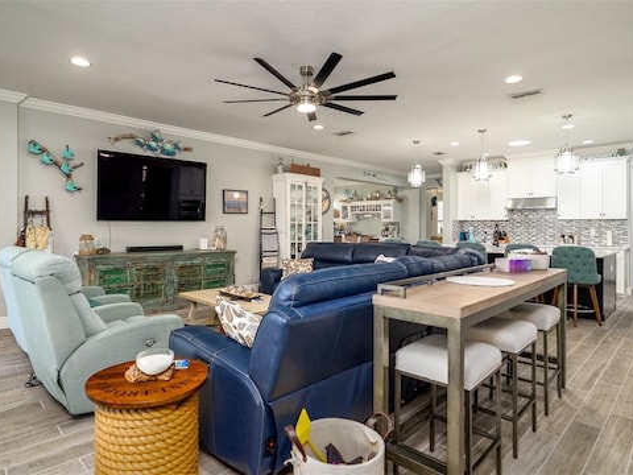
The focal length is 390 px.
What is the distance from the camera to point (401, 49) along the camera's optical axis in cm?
316

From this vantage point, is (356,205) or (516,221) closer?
(516,221)

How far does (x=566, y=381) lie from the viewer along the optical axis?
3.12 metres

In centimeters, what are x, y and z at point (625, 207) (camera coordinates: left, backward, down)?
(-493, -665, -48)

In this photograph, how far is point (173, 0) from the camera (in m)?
2.42

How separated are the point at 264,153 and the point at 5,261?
4687mm

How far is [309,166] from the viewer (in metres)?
7.15

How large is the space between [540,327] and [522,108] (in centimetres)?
316

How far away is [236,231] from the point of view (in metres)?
6.43

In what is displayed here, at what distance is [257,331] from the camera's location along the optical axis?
1.72m

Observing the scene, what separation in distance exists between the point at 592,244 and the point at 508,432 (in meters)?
6.10

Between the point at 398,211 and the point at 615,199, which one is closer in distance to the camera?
the point at 615,199

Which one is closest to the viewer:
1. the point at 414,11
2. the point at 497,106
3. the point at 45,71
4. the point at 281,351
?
the point at 281,351

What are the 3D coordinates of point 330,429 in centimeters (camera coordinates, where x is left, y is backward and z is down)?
(-5, -159, 77)

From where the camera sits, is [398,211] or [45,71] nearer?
[45,71]

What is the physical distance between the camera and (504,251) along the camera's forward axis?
628 centimetres

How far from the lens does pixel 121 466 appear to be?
1.50 metres

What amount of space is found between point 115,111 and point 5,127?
118 centimetres

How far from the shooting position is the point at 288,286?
175cm

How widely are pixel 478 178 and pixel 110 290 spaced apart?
5073mm

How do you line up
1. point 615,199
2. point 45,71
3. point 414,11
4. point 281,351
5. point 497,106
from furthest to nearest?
point 615,199, point 497,106, point 45,71, point 414,11, point 281,351

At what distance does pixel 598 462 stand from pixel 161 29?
3715mm

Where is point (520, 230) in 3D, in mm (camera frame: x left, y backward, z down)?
(-3878, -7811, -140)
